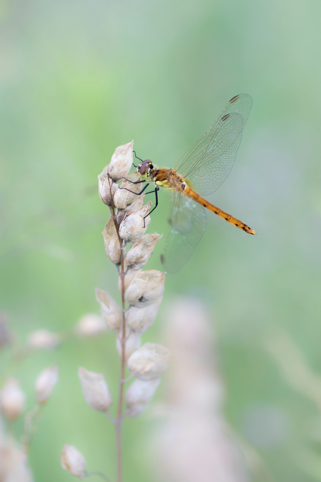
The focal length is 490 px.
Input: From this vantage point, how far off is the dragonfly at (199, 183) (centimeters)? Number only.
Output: 11.1
